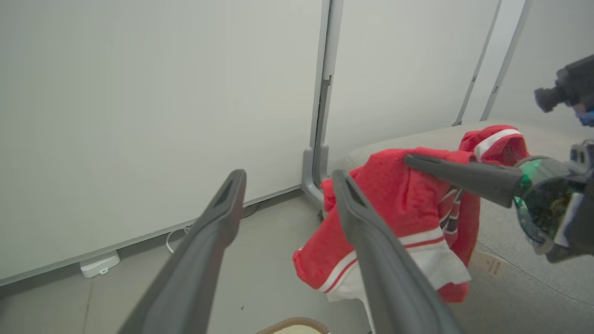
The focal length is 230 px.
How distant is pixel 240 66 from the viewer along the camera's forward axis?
0.61m

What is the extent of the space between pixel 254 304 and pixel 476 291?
0.49 m

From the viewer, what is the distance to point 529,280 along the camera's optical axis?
0.972ft

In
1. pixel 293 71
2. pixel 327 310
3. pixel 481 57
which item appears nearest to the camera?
pixel 327 310

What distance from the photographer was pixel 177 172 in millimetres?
640

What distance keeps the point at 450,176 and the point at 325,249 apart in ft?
0.47

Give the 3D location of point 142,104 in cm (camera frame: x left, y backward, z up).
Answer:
(36.3, -52.6, 13.1)

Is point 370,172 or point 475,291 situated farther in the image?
point 475,291

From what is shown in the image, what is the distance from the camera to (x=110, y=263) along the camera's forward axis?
2.100 ft

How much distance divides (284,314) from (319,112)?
0.64 m

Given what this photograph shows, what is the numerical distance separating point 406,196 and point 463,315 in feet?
1.07

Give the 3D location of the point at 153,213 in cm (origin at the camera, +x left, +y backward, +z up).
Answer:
(41.5, -65.1, -15.6)

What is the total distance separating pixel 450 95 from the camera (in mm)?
1263

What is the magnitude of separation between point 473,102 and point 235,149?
1446mm

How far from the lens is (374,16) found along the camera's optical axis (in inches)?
30.12

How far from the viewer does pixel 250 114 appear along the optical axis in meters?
0.69

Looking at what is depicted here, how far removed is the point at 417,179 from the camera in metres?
0.19

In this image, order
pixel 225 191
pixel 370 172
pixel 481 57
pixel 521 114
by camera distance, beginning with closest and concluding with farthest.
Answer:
1. pixel 225 191
2. pixel 370 172
3. pixel 521 114
4. pixel 481 57

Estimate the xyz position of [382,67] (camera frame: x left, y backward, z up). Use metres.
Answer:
(-0.338, -0.890, 0.368)

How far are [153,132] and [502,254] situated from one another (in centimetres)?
74.2

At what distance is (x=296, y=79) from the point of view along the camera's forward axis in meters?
0.72

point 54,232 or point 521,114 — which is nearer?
point 54,232

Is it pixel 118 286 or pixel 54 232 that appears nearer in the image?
pixel 54 232
